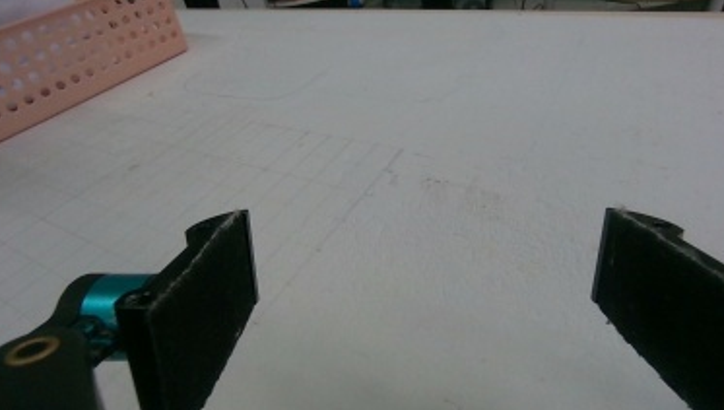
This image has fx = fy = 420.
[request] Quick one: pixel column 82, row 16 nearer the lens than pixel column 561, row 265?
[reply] Nope
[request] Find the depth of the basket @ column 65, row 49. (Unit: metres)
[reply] 0.414
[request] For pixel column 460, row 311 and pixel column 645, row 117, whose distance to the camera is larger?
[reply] pixel column 645, row 117
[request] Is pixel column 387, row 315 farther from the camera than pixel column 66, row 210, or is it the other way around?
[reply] pixel column 66, row 210
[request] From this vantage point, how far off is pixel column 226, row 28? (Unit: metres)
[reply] 0.572
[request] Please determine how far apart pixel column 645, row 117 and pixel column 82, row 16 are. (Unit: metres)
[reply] 0.489
